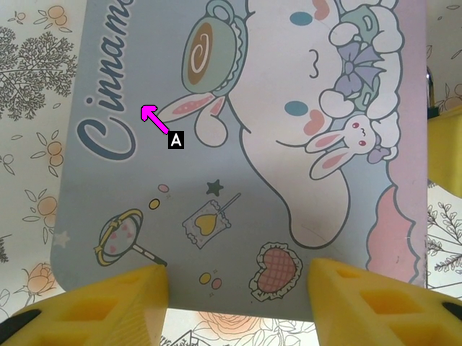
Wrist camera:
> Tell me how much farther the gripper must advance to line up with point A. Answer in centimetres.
3.1 centimeters
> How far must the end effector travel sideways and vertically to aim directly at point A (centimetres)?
left: 3.4 centimeters / up: 4.9 centimeters
